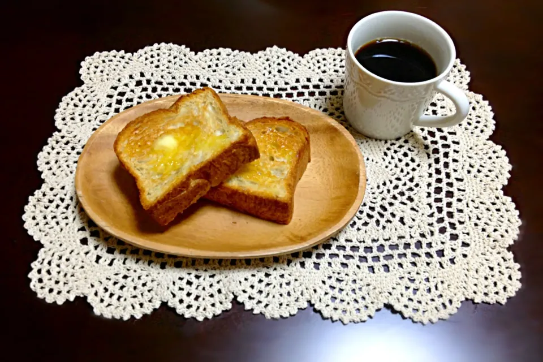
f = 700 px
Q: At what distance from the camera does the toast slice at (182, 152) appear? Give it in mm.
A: The camera is 570 mm from the toast slice at (182, 152).
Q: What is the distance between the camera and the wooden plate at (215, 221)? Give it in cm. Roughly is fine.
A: The wooden plate at (215, 221) sits about 57 cm away.
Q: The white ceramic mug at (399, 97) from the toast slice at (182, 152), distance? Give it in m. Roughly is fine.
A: ~0.18 m
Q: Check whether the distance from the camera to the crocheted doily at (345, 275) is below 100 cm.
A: Yes
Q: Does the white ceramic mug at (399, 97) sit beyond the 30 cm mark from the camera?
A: Yes
